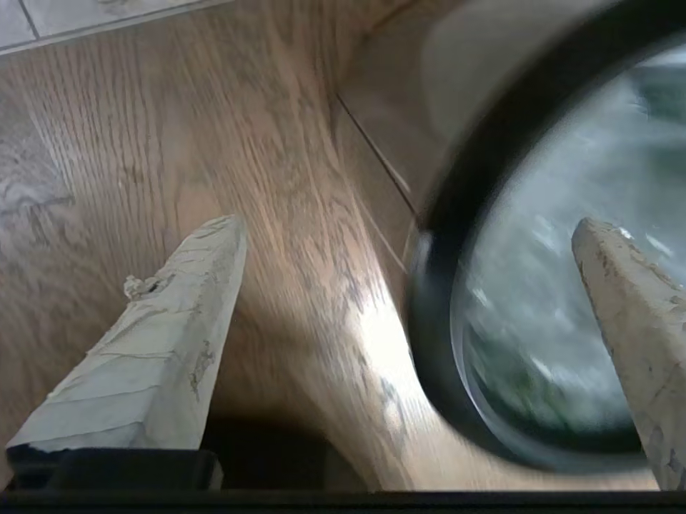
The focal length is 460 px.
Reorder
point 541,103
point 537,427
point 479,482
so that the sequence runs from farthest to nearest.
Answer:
point 479,482, point 537,427, point 541,103

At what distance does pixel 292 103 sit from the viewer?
1.457 feet

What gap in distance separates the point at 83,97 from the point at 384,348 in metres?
0.411

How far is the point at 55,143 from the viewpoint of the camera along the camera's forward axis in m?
0.446

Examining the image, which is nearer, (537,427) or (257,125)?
(537,427)

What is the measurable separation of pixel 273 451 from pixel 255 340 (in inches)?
5.18

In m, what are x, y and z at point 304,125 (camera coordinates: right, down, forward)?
(-0.037, -0.129, 0.453)

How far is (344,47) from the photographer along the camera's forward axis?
42.7 centimetres

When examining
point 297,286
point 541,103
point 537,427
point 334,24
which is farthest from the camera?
point 297,286

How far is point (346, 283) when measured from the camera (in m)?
0.528

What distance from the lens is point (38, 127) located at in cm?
44.0

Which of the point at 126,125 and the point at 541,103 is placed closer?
the point at 541,103

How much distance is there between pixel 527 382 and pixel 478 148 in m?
0.112

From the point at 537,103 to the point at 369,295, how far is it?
42.2 centimetres

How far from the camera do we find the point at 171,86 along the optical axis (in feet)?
1.417

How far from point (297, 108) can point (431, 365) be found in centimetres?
34.6

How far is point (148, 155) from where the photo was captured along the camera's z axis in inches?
17.95

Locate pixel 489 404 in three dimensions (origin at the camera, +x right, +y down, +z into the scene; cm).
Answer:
(5.8, 5.9, 17.8)

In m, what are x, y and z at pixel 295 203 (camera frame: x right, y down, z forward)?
(-0.049, -0.055, 0.485)

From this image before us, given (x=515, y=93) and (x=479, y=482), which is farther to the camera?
(x=479, y=482)

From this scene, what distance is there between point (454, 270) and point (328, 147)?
0.343 metres

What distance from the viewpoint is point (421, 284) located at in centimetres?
14.8

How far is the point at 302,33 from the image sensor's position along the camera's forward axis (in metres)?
0.420
